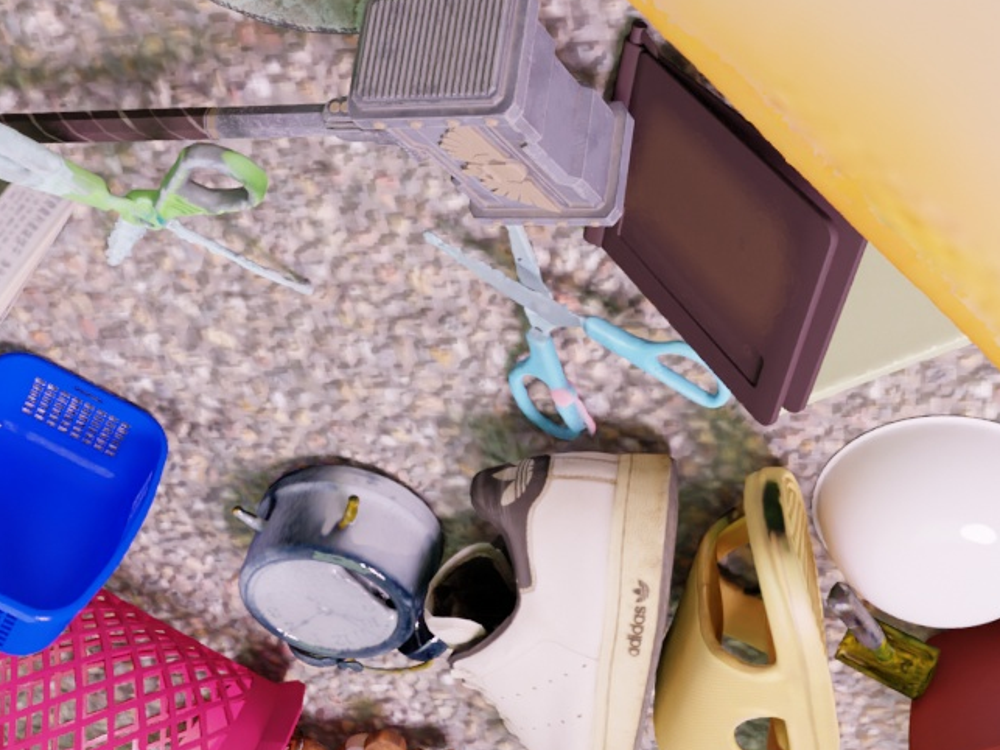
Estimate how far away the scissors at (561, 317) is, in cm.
54.8
